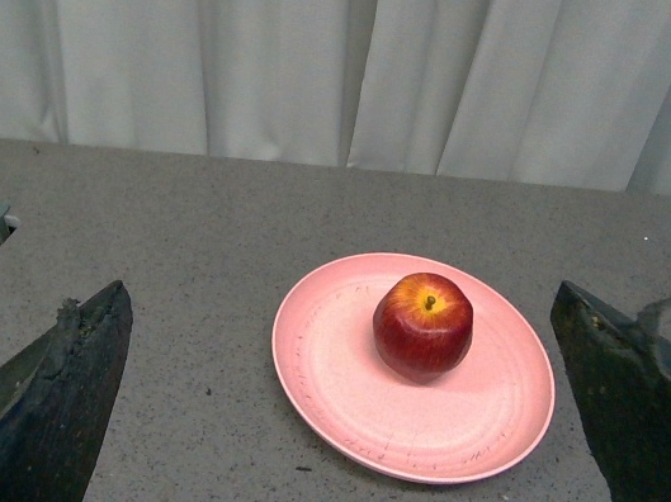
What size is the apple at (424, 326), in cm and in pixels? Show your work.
Actual size ≈ 8.2 cm
Edges: (387, 364), (460, 290)
Apparent size = sqrt((460 - 387)^2 + (364 - 290)^2) = 104 px
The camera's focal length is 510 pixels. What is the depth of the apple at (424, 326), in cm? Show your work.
Depth = focal length * actual size / apparent size = 510 * 8.2 / 104 = 40.2 cm
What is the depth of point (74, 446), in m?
0.078
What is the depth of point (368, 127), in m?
0.691
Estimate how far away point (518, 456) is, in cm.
33.9
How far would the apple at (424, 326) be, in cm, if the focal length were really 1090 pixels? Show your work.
Depth = focal length * actual size / apparent size = 1090 * 8.2 / 104 = 85.9 cm
